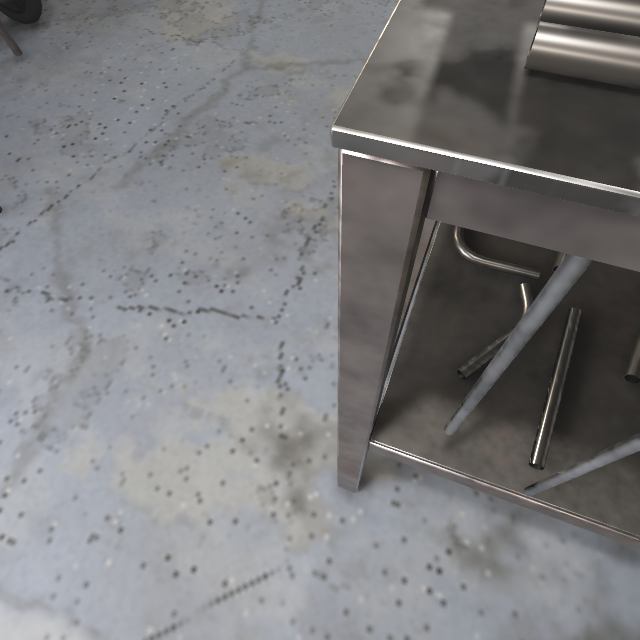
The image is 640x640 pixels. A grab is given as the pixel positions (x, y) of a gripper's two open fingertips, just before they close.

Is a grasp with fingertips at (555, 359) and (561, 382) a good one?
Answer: No

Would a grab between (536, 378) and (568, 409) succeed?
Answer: Yes

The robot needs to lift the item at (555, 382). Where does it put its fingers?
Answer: [[541, 378], [569, 389]]

